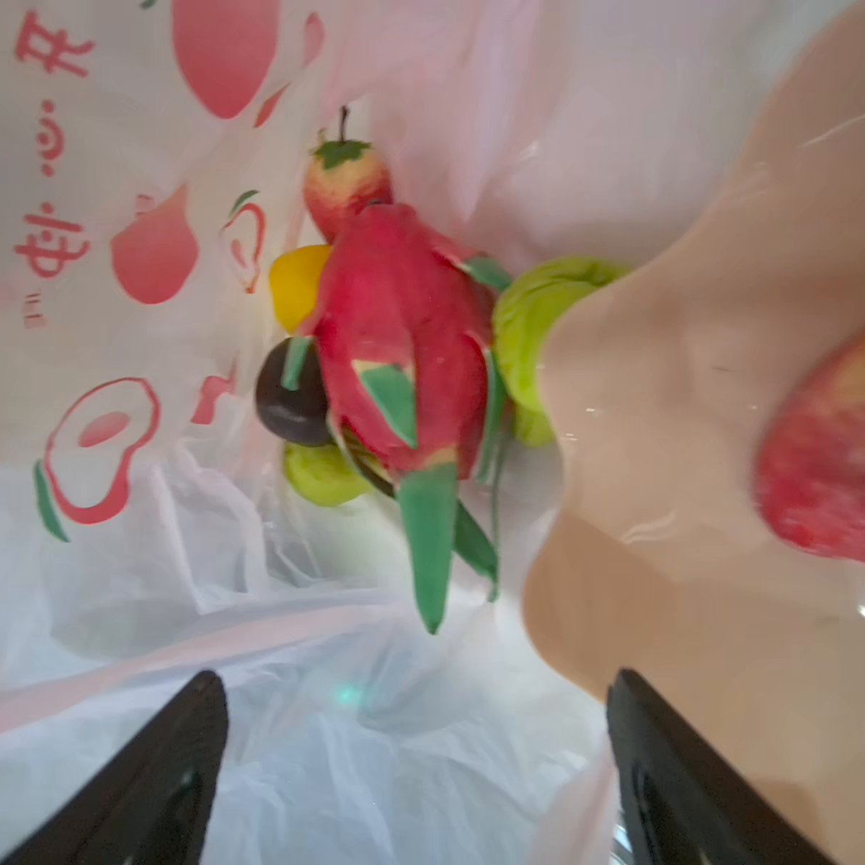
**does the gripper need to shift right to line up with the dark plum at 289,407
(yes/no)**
no

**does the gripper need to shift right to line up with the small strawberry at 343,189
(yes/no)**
no

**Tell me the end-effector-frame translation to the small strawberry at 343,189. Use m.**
0.04 m left / 0.07 m up / 0.26 m forward

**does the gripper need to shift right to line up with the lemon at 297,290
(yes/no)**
no

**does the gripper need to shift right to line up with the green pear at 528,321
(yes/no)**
yes

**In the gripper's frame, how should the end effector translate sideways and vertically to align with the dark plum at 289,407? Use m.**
0.07 m left / 0.03 m down

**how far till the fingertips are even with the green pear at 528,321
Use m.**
0.12 m

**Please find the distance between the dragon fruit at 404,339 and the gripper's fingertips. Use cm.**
14 cm

